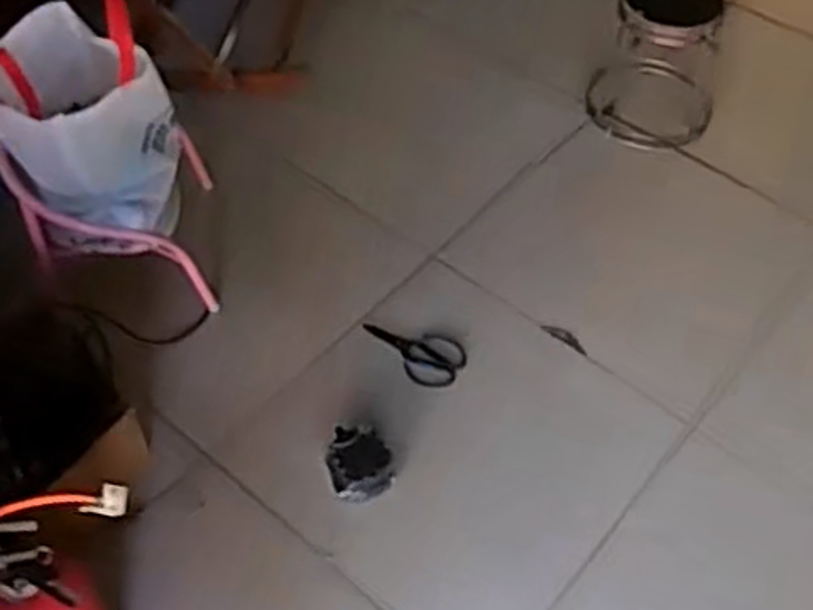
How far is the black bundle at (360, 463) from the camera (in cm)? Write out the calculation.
Edges: (359, 424), (359, 502)
Real size ≈ 13.1 cm
Size in the image = 502 - 424 = 78 px
Focal length ≈ 1010 px
Distance = focal length · real size / size in the image = 1010 · 13.1 / 78 = 169.6 cm
